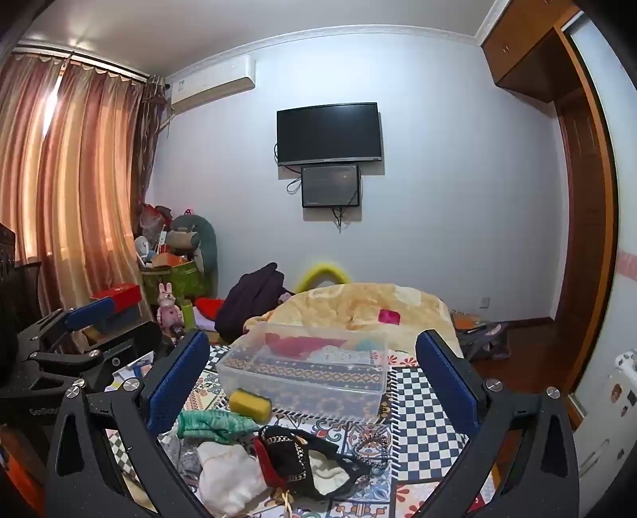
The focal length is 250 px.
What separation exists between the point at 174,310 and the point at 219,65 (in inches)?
76.56

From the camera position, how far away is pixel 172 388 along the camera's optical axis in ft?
0.244

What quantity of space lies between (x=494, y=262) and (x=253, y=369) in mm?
1847

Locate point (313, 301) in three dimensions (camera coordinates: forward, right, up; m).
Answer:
(1.010, 0.007, -0.153)

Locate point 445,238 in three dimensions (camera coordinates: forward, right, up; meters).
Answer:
(1.551, 0.944, 0.184)

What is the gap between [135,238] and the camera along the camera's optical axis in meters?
1.732

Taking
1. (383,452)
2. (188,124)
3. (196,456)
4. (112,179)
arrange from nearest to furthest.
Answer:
1. (196,456)
2. (383,452)
3. (112,179)
4. (188,124)

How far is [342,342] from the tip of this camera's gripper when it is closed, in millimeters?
338

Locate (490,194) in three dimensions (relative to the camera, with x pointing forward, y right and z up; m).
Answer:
(1.397, 1.307, 0.507)

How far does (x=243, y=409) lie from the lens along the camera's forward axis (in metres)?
0.312

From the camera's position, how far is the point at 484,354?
1.232 metres

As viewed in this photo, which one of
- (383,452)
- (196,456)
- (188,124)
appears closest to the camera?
(196,456)

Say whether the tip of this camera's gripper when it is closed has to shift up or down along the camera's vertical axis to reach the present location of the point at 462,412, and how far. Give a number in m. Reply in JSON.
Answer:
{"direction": "down", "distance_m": 0.017}

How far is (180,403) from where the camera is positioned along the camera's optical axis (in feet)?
0.254

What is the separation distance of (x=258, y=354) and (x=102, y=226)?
1.773 m

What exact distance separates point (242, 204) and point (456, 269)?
66.27 inches

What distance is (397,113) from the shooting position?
1434 mm

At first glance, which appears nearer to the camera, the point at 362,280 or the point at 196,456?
the point at 196,456

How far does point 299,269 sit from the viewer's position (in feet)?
6.008

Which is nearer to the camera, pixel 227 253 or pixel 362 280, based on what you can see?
pixel 362 280

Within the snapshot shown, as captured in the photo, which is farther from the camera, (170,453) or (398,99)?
(398,99)

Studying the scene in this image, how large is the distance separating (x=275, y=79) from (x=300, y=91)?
0.263 meters

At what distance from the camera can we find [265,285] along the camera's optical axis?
113.5 cm

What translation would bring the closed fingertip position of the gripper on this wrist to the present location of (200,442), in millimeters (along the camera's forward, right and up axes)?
(102, -144, -193)

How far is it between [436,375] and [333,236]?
1.660m

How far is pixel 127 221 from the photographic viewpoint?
1.581 meters

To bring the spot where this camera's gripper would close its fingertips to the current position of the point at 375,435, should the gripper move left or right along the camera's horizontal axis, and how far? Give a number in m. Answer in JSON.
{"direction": "right", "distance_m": 0.088}
